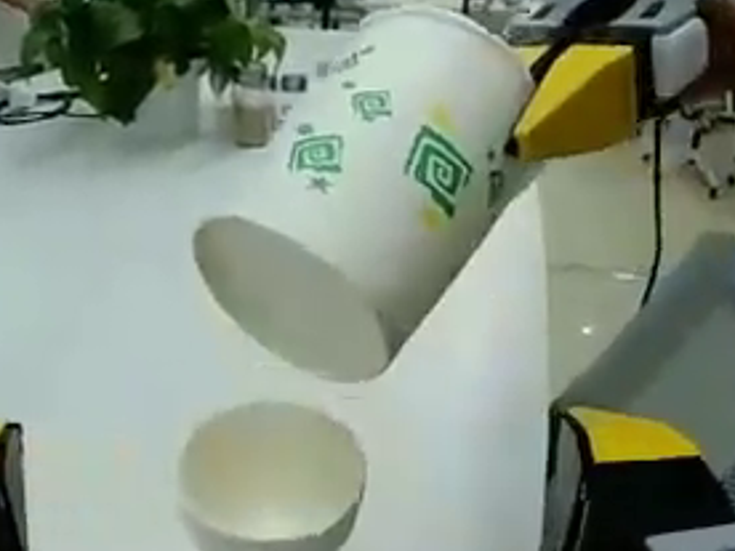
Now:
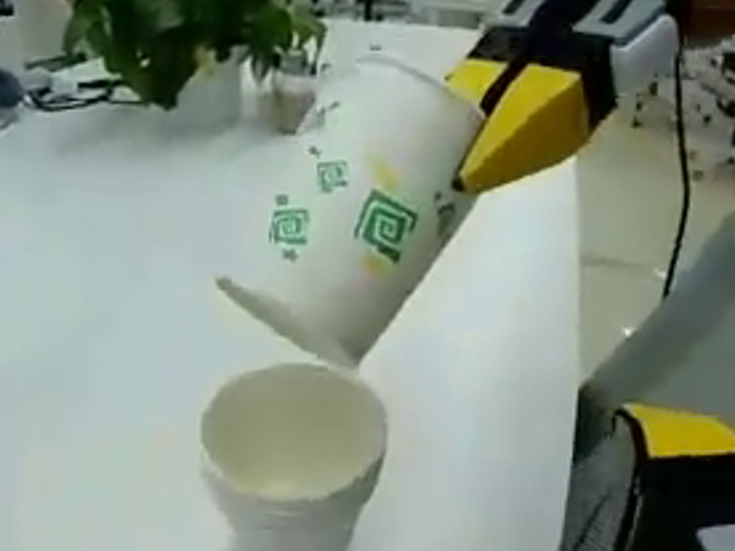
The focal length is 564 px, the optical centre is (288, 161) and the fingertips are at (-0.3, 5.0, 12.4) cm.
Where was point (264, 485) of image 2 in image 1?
[240, 525]
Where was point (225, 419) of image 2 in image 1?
[200, 458]
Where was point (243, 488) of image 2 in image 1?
[220, 527]
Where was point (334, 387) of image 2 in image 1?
[311, 425]
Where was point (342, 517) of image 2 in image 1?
out of view
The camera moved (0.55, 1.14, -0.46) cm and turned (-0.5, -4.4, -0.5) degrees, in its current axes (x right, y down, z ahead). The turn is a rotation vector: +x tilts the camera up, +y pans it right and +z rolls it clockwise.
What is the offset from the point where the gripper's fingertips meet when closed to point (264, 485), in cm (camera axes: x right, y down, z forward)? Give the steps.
Same point in image 1: (240, 525)
Lens distortion: too large to triangulate
Estimated depth ~ 20.0 cm
Right of the camera ~ -1.0 cm
Down from the camera ~ 13.1 cm
Offset = (right, down, depth) - fingertips = (-1.0, 13.1, 20.0) - (-0.3, 5.0, 12.4) = (-0.7, 8.1, 7.6) cm
If I closed now, would that point be between the fingertips? no
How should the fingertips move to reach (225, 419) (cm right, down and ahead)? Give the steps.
Same point in image 1: (200, 458)
Lens distortion: too large to triangulate
Estimated depth ~ 21.6 cm
Right of the camera ~ -2.6 cm
Down from the camera ~ 10.7 cm
Offset = (right, down, depth) - fingertips = (-2.6, 10.7, 21.6) - (-0.3, 5.0, 12.4) = (-2.3, 5.7, 9.2) cm
If I closed now, would that point be between the fingertips? no
